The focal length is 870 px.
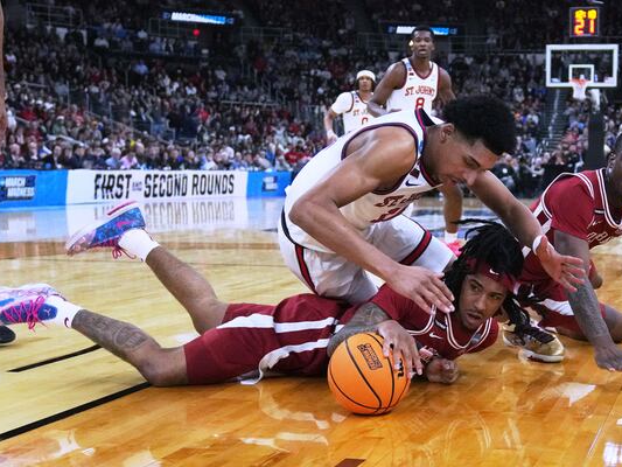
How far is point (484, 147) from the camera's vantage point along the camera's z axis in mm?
3401

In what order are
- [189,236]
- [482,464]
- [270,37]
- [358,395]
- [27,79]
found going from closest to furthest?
[482,464] < [358,395] < [189,236] < [27,79] < [270,37]

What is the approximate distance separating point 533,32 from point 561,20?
136 centimetres

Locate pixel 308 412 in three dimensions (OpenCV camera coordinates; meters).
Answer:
(-0.01, 0.69, 3.35)

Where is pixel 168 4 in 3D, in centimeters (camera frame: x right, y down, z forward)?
(-570, -918, 3495)

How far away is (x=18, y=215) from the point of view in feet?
51.2

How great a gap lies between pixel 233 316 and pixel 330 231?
936mm

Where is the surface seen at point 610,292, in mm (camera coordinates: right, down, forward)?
(2229, 438, 6480)

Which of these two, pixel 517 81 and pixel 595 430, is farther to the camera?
pixel 517 81

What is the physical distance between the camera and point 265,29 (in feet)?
123

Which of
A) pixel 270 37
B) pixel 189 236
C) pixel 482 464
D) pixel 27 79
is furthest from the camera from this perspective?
pixel 270 37

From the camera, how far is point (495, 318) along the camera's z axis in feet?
14.7

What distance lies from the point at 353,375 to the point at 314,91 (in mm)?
32103

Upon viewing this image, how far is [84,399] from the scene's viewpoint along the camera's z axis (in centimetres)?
352

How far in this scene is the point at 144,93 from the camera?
86.3ft

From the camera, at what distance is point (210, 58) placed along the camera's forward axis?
3332 centimetres

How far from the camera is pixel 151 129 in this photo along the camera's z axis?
2468 cm

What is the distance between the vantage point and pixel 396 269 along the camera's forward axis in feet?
10.2

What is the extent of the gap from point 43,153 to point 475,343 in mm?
16191

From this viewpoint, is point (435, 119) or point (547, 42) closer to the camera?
point (435, 119)

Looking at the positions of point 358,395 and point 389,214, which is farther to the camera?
point 389,214

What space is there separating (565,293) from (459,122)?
1462mm

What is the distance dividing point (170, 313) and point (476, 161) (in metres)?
2.74
